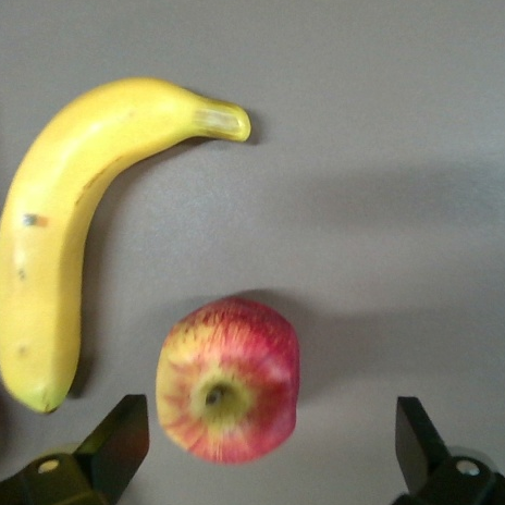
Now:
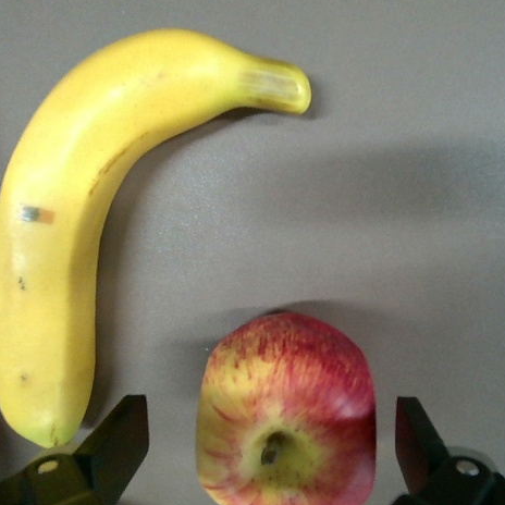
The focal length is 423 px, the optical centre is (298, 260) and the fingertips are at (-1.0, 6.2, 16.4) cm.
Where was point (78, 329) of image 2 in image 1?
[67, 311]
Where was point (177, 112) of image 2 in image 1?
[145, 141]
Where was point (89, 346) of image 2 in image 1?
[76, 326]
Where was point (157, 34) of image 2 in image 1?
[127, 82]
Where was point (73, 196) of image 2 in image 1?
[63, 206]
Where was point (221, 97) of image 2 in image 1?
[179, 129]
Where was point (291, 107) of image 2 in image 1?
[233, 136]
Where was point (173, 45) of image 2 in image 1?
[140, 90]
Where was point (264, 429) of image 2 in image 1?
[207, 377]
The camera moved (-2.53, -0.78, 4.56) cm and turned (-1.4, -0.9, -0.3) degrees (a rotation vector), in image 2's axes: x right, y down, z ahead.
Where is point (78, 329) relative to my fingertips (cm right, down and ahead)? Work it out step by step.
Same point in image 1: (67, 311)
Lens distortion: small
Without the rotation = (67, 311) rotated by (1.4, 0.9, 0.3) degrees = (76, 299)
Shift in y = 299 − 329 = -30 px
Pixels from centre = 299 − 260 = 39 px
Depth = (focal length × move down − pixels from centre × move ahead) ÷ shift = (423 × (-0.78) − 39 × 4.56) ÷ (-30) = (-329.94 − 177.84) ÷ (-30) = -507.78 ÷ (-30) = 16.9 cm
Right of the camera = (x − centre x) × depth ÷ focal length = (78 − 298) × 16.9 ÷ 423 = -8.8 cm
Down from the camera = (y − centre y) × depth ÷ focal length = (329 − 260) × 16.9 ÷ 423 = 2.8 cm
Offset = (right, down, depth) − fingertips = (-8.8, 2.8, 16.9) − (-1.0, 6.2, 16.4) = (-7.8, -3.4, 0.5) cm
Between the fingers? no
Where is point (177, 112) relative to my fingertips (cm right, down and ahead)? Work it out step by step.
Same point in image 1: (145, 141)
Lens distortion: small
Without the rotation = (145, 141) rotated by (1.4, 0.9, 0.3) degrees = (152, 130)
Shift in x = 152 − 177 = -25 px
Pixels from centre = 152 − 298 = -146 px
Depth = (focal length × move right − pixels from centre × move ahead) ÷ shift = (423 × (-2.53) − (-146) × 4.56) ÷ (-25) = (-1070.19 − (-665.76)) ÷ (-25) = -404.43 ÷ (-25) = 16.2 cm
Right of the camera = (x − centre x) × depth ÷ focal length = (177 − 298) × 16.2 ÷ 423 = -4.6 cm
Down from the camera = (y − centre y) × depth ÷ focal length = (112 − 260) × 16.2 ÷ 423 = -5.7 cm
Offset = (right, down, depth) − fingertips = (-4.6, -5.7, 16.2) − (-1.0, 6.2, 16.4) = (-3.6, -11.9, -0.2) cm
Between the fingers? no
